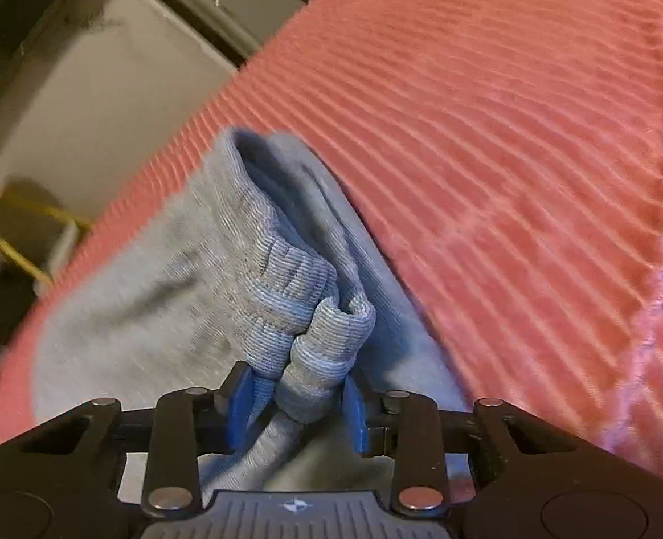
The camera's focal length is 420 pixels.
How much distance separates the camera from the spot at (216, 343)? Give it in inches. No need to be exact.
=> Close to 7 in.
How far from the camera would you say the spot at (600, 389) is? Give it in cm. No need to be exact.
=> Around 12 cm.
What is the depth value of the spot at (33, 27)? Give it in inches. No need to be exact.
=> Somewhere near 45 in.
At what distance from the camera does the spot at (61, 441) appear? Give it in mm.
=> That's 69 mm.
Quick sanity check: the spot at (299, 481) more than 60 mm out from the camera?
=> Yes
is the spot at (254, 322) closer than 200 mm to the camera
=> Yes
